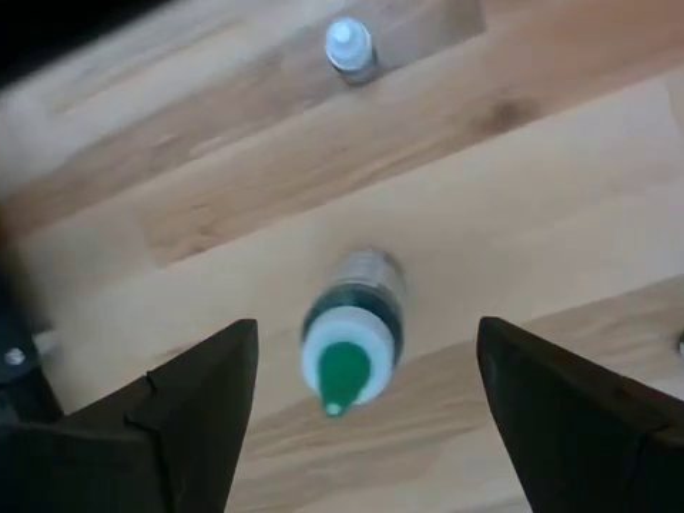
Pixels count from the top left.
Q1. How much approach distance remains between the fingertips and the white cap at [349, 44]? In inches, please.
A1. 4

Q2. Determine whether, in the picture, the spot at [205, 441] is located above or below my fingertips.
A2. Below

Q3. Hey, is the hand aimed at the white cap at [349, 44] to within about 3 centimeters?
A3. No

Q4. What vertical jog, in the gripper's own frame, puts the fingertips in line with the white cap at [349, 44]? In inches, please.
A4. up 3

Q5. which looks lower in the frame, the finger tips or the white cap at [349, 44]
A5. The finger tips

